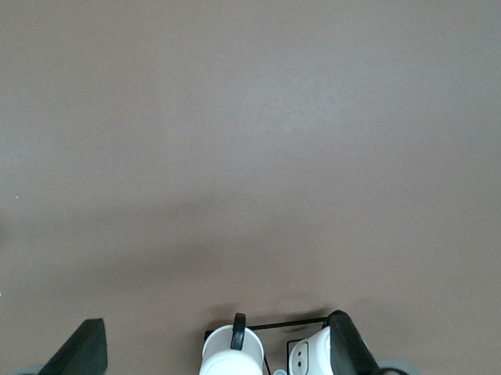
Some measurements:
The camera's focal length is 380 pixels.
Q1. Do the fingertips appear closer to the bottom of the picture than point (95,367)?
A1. No.

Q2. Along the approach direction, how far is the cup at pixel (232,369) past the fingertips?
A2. Around 31.3 centimetres to go.

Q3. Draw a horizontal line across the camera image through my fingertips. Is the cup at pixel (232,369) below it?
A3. Yes.

